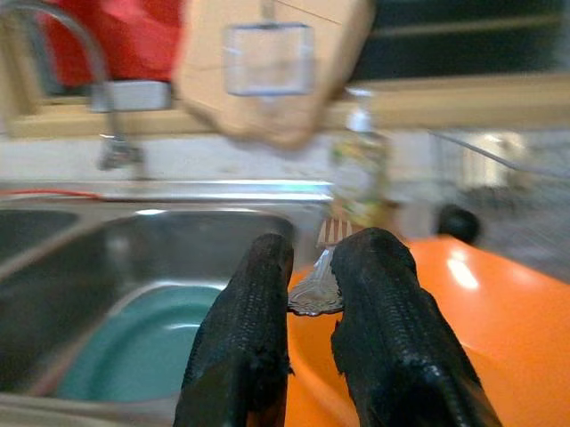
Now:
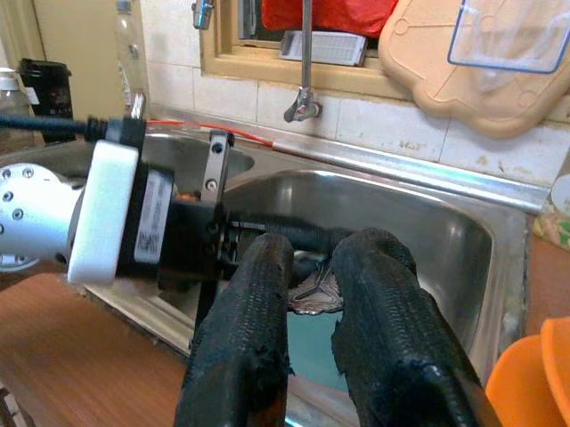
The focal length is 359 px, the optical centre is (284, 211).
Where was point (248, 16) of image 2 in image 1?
[47, 75]
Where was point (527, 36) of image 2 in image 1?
[282, 67]
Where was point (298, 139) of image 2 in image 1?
[125, 185]
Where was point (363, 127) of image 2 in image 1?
[184, 162]
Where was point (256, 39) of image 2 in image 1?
[61, 97]
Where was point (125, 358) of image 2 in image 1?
out of view
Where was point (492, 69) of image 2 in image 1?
[267, 96]
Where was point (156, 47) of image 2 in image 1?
out of view
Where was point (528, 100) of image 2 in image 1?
[301, 115]
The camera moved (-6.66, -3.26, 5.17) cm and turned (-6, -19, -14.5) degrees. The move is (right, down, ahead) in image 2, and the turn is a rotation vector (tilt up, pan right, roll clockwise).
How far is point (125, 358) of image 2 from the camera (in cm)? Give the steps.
Match in image 1: out of view, so can't triangulate
Depth ~ 25.4 cm
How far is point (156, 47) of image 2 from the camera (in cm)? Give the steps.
Match in image 1: out of view, so can't triangulate
Depth ~ 88.0 cm
